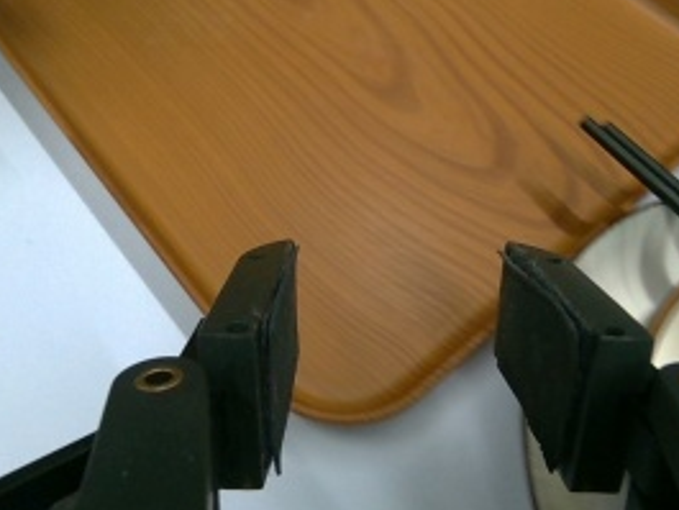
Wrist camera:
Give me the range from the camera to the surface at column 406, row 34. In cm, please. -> Around 25.0 cm.
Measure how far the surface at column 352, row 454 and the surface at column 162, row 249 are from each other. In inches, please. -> Somewhere around 3.5 in.
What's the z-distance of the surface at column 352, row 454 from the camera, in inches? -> It's 6.6 in away.
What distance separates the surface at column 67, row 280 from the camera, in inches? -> Roughly 7.4 in.
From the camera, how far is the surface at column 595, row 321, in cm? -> That's 7.5 cm.
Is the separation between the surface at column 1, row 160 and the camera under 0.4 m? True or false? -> true
